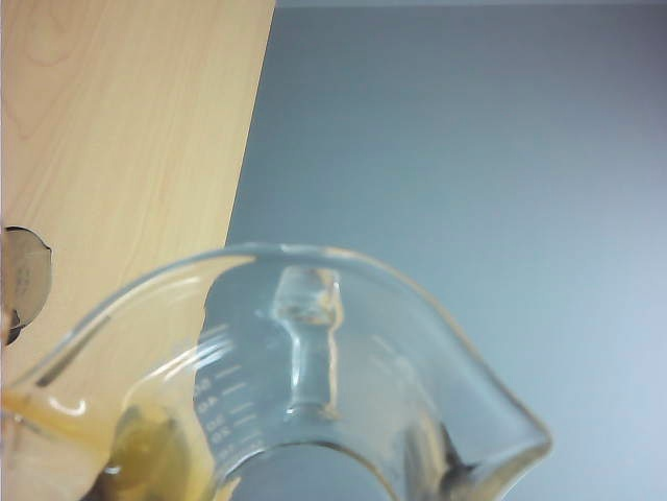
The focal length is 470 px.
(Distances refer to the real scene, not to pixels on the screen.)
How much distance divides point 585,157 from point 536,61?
0.775 ft

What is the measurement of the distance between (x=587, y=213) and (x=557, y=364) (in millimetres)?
263

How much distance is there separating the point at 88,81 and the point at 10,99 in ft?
0.279

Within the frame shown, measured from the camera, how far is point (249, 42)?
0.754 metres

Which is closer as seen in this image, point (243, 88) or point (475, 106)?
point (243, 88)

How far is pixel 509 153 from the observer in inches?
33.23

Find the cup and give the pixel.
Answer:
(303, 355)

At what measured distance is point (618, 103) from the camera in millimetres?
875

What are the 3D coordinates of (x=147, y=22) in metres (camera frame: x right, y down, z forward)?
(-0.193, -0.227, 0.478)

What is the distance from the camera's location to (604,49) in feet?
3.060

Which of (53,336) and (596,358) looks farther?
(596,358)

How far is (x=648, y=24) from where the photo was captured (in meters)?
0.961

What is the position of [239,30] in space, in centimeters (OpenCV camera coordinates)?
(-15.0, -32.6, 71.2)

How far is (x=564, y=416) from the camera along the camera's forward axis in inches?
26.22

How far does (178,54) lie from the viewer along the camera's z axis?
0.543m

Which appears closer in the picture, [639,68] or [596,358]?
[596,358]

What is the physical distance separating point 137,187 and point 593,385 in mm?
652

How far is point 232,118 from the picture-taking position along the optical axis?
2.322 feet
